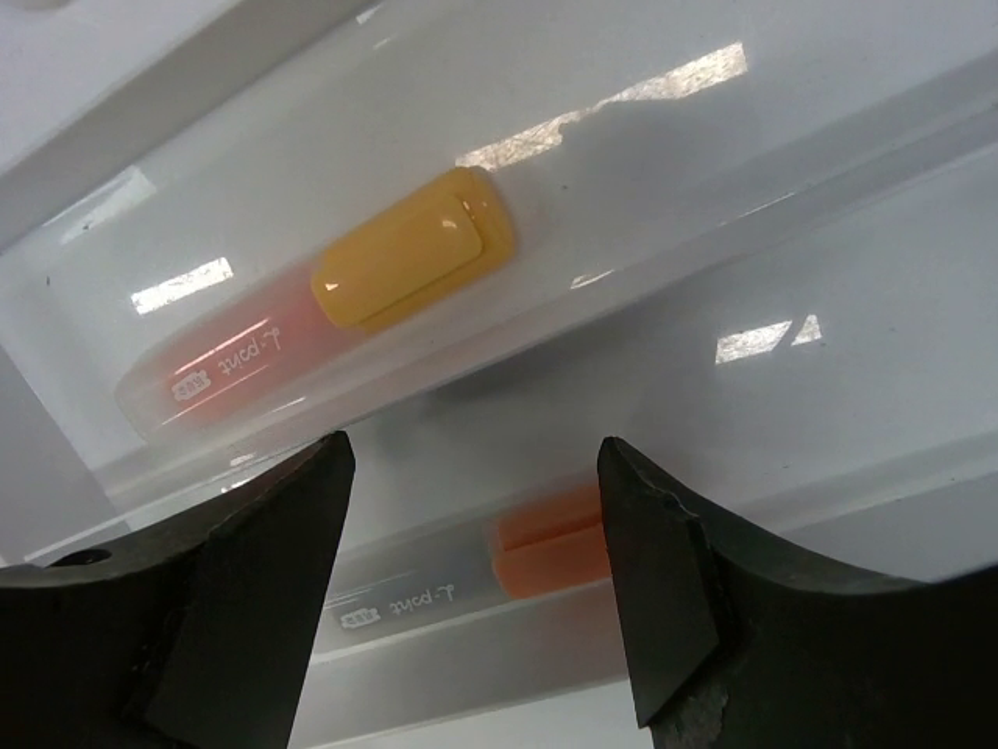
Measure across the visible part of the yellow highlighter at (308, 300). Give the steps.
Actual size: about 2.4 cm
Opposite edges: (290, 269), (341, 354)
Apparent size = sqrt((341 - 290)^2 + (354 - 269)^2) = 99 px
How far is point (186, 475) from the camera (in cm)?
18.5
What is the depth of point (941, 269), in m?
0.131
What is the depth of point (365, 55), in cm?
13.7
